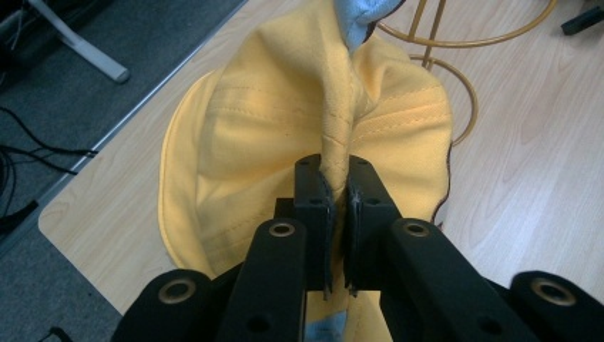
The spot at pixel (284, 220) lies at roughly 7.7 cm from the camera.
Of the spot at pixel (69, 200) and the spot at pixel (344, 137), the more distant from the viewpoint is the spot at pixel (69, 200).
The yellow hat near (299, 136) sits 15.0 cm from the camera.
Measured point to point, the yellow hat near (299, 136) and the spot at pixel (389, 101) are 5.1 cm apart.
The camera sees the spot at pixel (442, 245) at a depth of 6.7 cm.
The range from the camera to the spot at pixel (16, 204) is 113.2 cm.
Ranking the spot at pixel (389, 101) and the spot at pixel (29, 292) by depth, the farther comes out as the spot at pixel (29, 292).
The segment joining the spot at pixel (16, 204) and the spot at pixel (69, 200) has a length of 103.0 cm.
